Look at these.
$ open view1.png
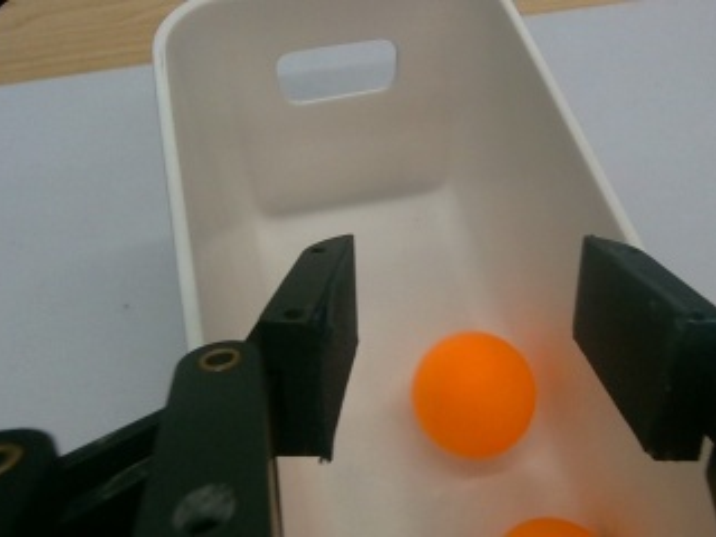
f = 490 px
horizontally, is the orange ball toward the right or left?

Right.

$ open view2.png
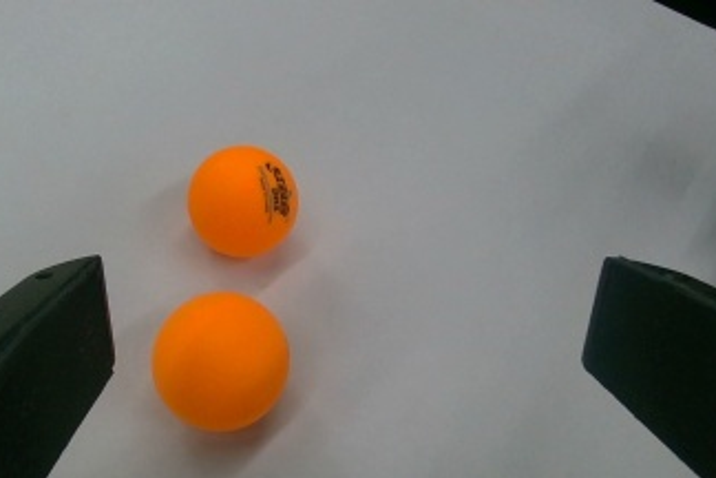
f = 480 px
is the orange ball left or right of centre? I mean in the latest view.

Left.

